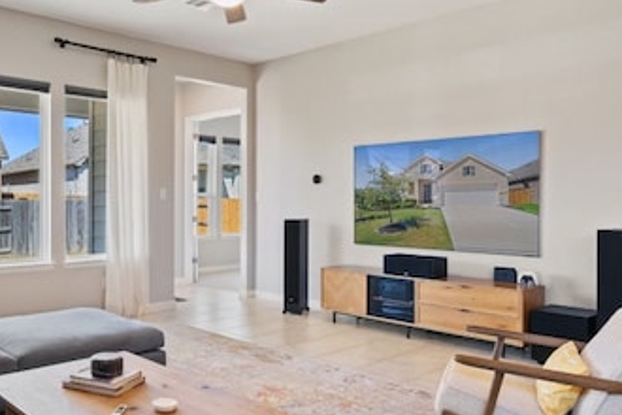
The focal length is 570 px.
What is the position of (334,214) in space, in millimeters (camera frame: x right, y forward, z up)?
(227, 6542, -73)

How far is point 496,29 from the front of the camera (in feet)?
17.7

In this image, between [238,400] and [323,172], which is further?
[323,172]

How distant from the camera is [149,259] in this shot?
612 cm

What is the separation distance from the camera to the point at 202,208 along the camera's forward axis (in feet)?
31.0

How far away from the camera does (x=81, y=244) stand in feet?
18.9

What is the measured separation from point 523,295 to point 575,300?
528 mm

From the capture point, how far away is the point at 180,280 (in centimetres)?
843

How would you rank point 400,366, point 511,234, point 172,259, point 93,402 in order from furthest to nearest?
point 172,259 > point 511,234 > point 400,366 > point 93,402

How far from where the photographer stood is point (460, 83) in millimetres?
5608

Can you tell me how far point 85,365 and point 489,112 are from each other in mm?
4157

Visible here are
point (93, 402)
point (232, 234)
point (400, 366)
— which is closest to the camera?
point (93, 402)

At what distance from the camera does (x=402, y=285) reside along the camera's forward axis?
18.1 feet

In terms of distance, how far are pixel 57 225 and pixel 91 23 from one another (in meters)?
2.05

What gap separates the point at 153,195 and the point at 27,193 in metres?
1.35

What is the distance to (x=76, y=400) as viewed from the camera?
2368 mm

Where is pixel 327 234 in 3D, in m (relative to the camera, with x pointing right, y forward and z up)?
(0.14, 6.60, -0.31)

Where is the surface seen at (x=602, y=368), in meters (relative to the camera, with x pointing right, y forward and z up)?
(1.16, 2.54, -0.65)

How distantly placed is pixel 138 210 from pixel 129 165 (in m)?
0.49

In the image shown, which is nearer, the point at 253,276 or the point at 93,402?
the point at 93,402

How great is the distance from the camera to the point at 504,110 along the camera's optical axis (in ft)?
17.6

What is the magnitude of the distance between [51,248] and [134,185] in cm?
107
